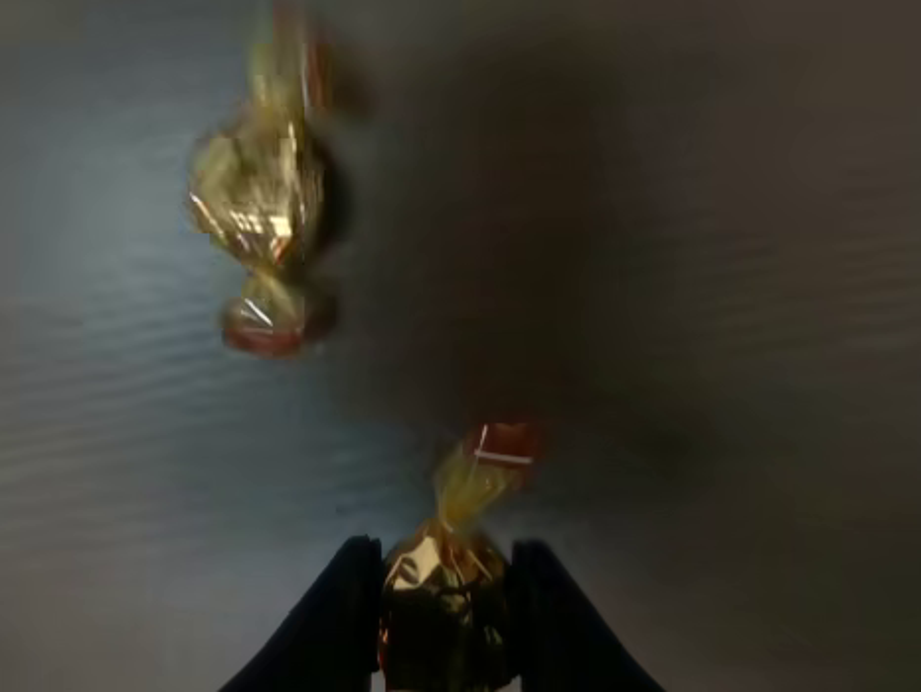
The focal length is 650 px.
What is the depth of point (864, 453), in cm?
13.6
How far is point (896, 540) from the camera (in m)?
0.14
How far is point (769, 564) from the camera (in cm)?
14.0
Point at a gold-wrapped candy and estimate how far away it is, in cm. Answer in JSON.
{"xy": [443, 604], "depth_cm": 8.2}
